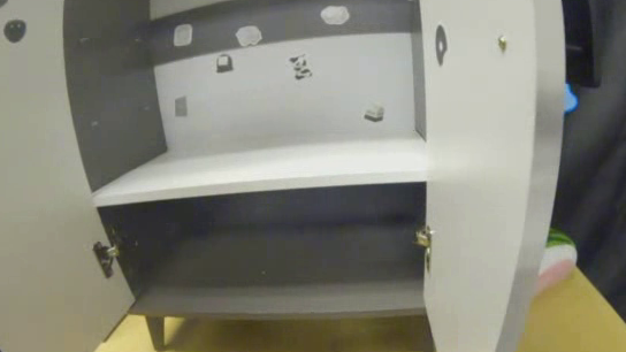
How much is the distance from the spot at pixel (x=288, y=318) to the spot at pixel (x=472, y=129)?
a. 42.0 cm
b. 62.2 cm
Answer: a.
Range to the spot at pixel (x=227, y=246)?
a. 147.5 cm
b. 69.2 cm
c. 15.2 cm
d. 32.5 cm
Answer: b.
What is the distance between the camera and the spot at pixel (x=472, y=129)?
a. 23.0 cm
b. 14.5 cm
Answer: a.
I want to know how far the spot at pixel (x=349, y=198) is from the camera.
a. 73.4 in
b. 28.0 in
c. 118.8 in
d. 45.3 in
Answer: b.
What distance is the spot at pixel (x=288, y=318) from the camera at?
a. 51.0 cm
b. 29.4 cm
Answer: a.
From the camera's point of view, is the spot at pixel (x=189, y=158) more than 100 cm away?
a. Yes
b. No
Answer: b.
